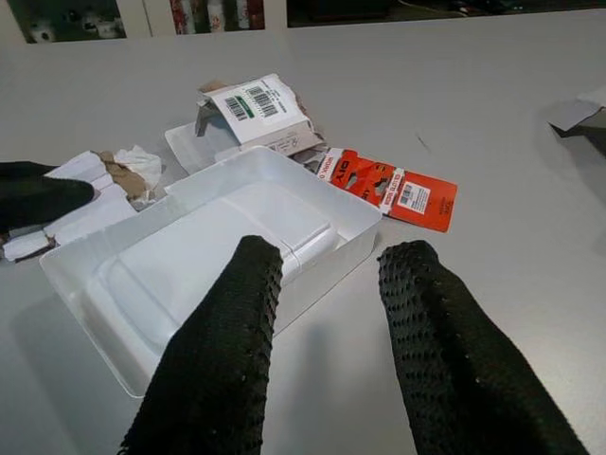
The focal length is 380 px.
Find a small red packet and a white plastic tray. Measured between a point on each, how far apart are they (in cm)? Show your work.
Small red packet: at (413, 198), depth ≈ 26.7 cm
White plastic tray: at (131, 280), depth ≈ 17.3 cm
Offset in the image plane ≈ 16.1 cm
Depth offset = 26.7 − 17.3 = 9.4 cm
Straight-line distance = √(offset in the image plane² + depth offset²) = √(16.1² + 9.4²) = 18.6 cm
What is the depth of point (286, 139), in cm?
28.0
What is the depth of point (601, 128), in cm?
34.7
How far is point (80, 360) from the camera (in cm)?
17.7
